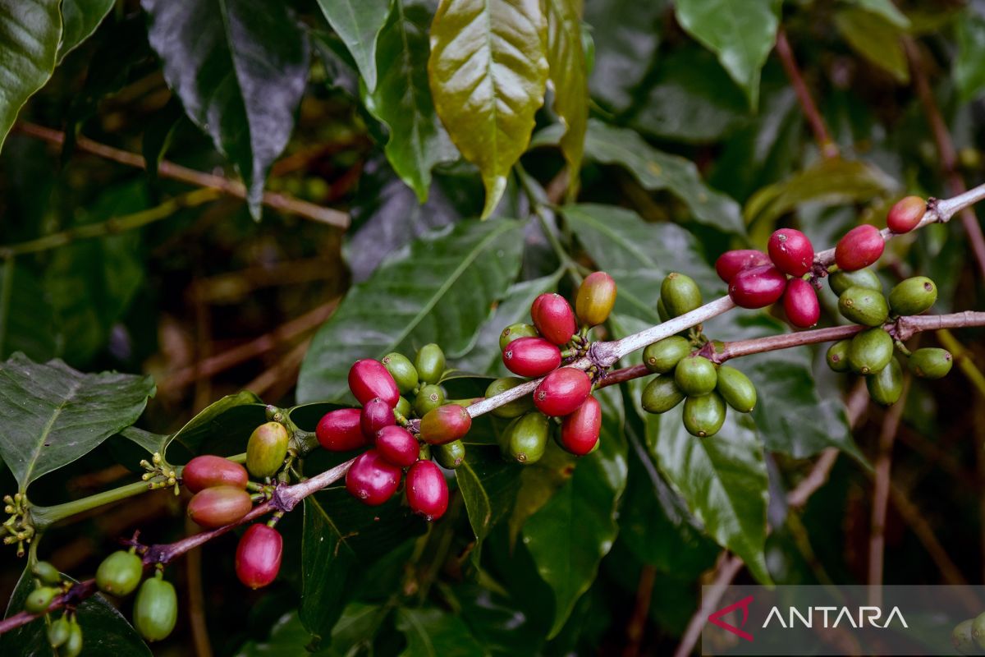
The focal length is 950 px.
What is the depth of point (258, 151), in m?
0.279
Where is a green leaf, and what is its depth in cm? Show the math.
Location: (580, 516)
Endpoints: (548, 636), (617, 390)
Span in the image = √((617 - 548)² + (636 - 390)²) = 255 px
Real span ≈ 7.6 cm
Distance from the camera = focal length · real span / span in the image = 950 · 7.6 / 255 = 28.3 cm
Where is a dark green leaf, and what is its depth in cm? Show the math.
Location: (415, 304)
Endpoints: (297, 382), (518, 235)
Span in the image = √((518 - 297)² + (382 - 235)²) = 265 px
Real span ≈ 8.2 cm
Distance from the camera = focal length · real span / span in the image = 950 · 8.2 / 265 = 29.4 cm
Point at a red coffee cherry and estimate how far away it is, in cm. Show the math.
Location: (259, 556)
Endpoints: (251, 588), (266, 525)
Span in the image = √((266 - 251)² + (588 - 525)²) = 65 px
Real span ≈ 1.4 cm
Distance from the camera = focal length · real span / span in the image = 950 · 1.4 / 65 = 20.5 cm
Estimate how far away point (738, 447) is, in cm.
27.5
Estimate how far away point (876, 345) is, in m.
0.218
